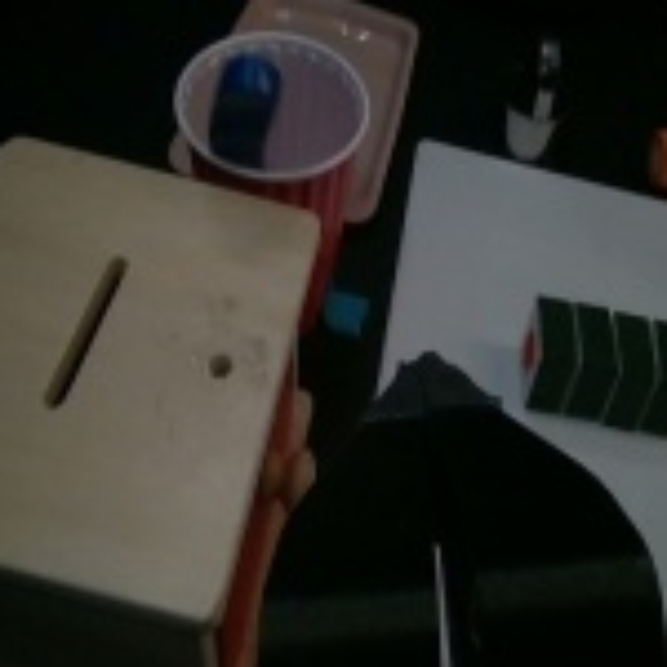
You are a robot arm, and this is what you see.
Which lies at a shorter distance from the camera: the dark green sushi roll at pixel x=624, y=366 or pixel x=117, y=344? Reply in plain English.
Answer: Of the dark green sushi roll at pixel x=624, y=366 and pixel x=117, y=344, the one in front from the camera's view is pixel x=117, y=344.
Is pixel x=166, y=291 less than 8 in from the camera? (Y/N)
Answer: N
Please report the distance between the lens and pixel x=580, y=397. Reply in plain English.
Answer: The estimated depth of pixel x=580, y=397 from the camera is 15.2 in.
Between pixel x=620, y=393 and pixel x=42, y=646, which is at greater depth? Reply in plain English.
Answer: Comparing pixel x=620, y=393 with pixel x=42, y=646, the object at greater depth is pixel x=620, y=393.
